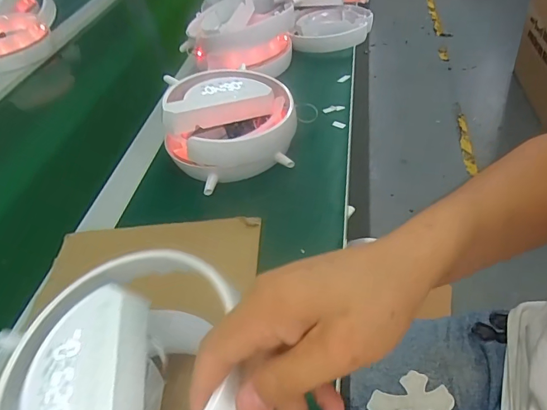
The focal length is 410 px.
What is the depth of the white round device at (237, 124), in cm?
48.2
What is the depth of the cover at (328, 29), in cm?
69.3
